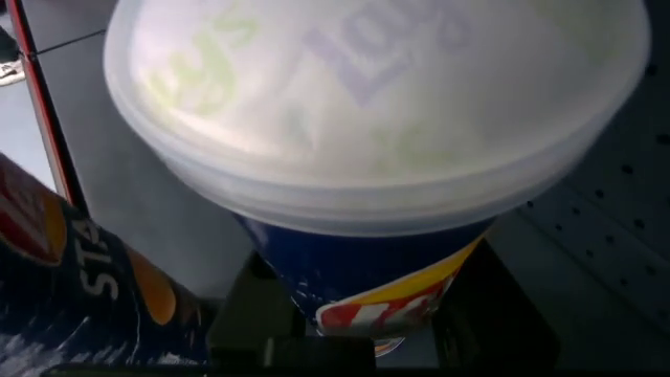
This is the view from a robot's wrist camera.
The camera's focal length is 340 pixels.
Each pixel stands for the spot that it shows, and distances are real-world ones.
the spot at (599, 254) ↔ the spot at (32, 127) distance = 19.2in
range to the spot at (53, 45) = 16.1in
the spot at (584, 247) depth value = 8.8in
more distant: the spot at (118, 126) or the spot at (599, 254) = the spot at (118, 126)
camera-to-spot at (641, 345) distance = 8.0in
the spot at (32, 127) distance from lens = 13.2in
the spot at (612, 264) distance from viewpoint = 8.3in
